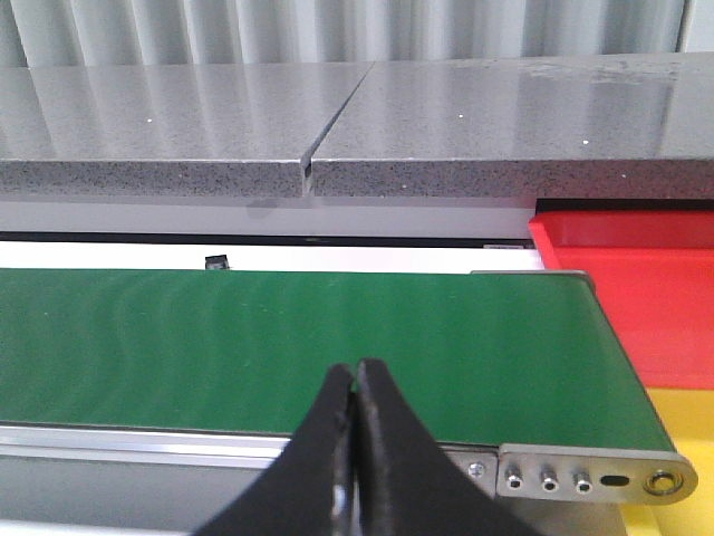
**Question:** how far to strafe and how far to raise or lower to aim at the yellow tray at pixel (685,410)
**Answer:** right 19.0 centimetres and down 12.7 centimetres

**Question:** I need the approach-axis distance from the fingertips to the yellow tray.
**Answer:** 17.5 centimetres

